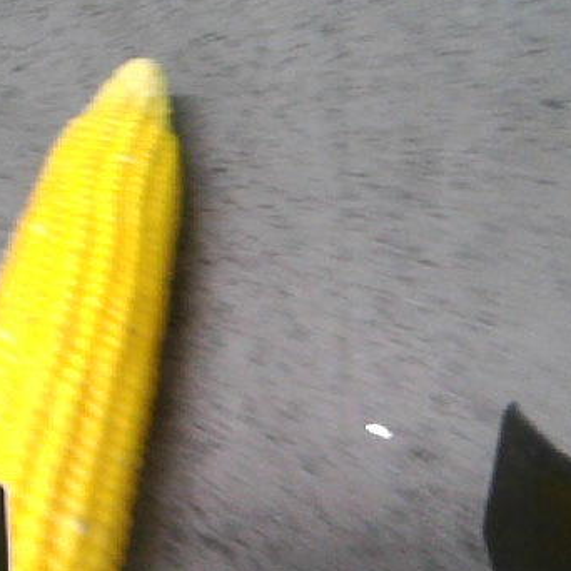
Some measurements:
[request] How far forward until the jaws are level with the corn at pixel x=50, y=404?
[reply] about 3.2 inches
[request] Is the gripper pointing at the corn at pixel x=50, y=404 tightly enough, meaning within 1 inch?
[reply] no
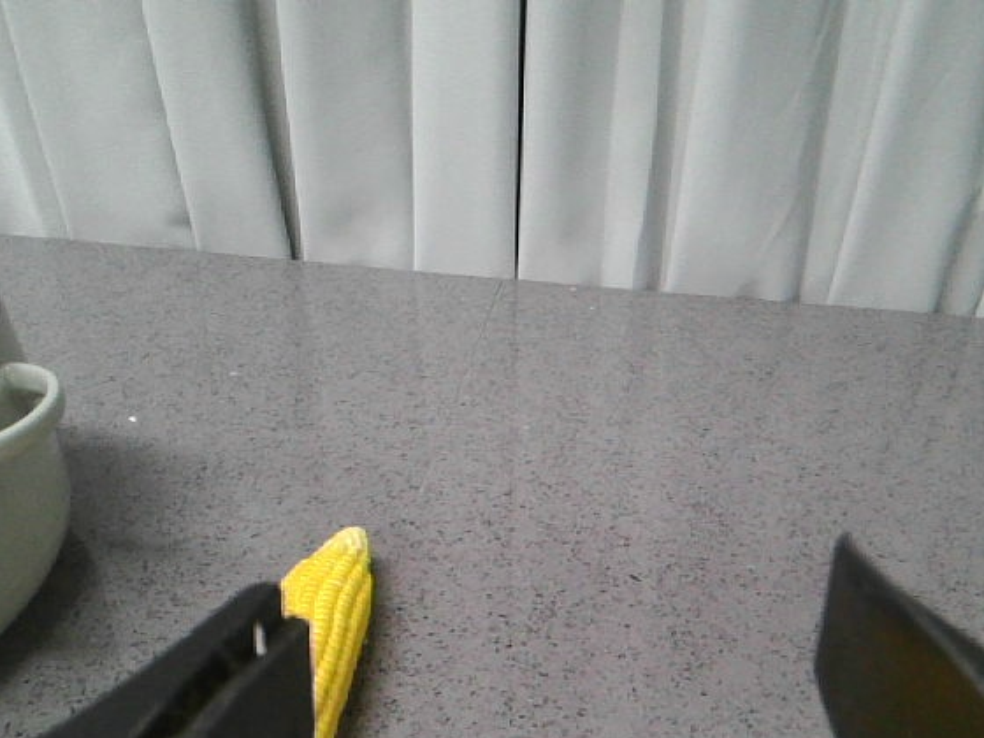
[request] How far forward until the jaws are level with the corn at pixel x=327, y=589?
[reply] about 8.6 inches
